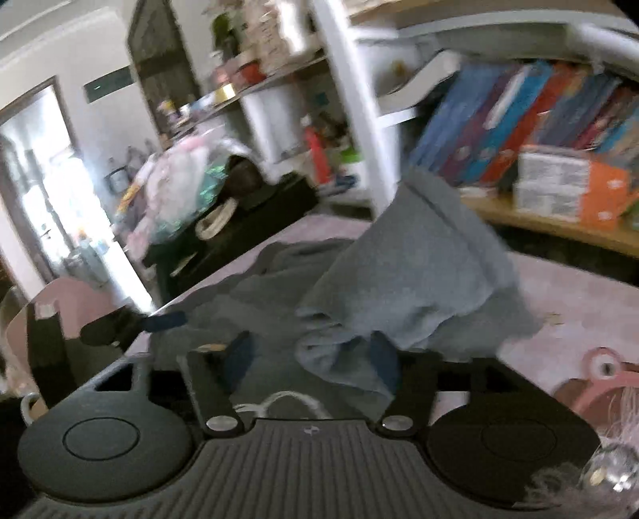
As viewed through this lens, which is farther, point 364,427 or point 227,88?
point 227,88

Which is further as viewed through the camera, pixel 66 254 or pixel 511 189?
pixel 66 254

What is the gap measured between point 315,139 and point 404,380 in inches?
21.27

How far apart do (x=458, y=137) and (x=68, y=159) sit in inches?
113.01

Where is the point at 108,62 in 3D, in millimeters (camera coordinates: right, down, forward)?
(-1659, -1691, 1616)

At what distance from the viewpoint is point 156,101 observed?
71.54 inches

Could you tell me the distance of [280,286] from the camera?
363 mm

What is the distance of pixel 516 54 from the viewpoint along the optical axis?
298mm

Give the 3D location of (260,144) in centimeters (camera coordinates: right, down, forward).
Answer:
(-12.7, -32.7, 74.9)

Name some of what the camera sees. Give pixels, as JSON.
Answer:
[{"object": "raised sleeve", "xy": [419, 272]}]

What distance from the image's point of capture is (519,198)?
30.2 centimetres

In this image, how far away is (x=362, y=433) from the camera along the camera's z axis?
54 mm

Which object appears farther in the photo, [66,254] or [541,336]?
[66,254]

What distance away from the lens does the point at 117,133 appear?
1934 millimetres

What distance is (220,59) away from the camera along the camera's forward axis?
689mm

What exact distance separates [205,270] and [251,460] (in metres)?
0.526

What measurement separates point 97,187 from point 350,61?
2.498m

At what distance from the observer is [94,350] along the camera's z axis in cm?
23.1
